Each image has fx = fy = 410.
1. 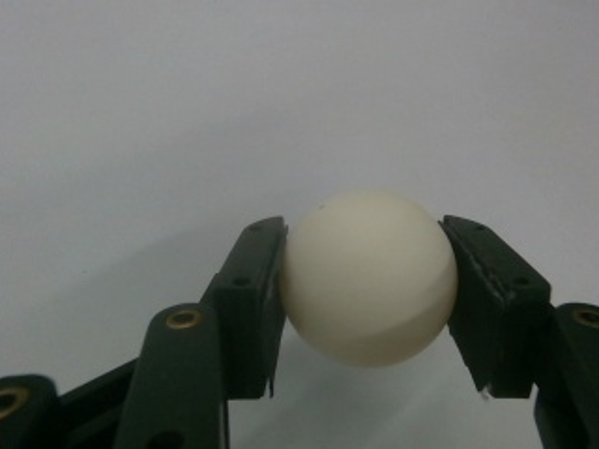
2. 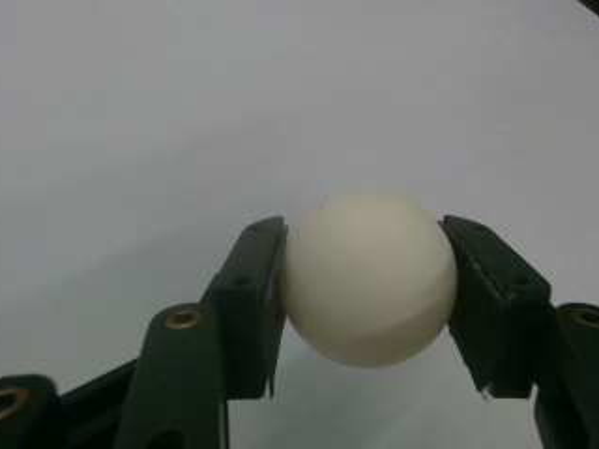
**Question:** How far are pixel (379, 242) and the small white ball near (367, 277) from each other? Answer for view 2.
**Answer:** About 0.006 m

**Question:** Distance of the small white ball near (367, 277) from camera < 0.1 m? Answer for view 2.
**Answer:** Yes

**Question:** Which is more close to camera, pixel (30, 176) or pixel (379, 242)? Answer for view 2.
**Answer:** Pixel (379, 242)

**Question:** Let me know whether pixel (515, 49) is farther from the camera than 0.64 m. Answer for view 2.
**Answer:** No

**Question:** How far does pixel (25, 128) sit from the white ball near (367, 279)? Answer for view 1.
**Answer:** About 0.163 m

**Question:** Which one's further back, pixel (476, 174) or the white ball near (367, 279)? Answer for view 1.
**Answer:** Pixel (476, 174)

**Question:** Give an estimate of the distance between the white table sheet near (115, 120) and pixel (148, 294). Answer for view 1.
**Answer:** About 0.082 m

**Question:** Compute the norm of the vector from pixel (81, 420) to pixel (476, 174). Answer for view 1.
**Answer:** About 0.185 m

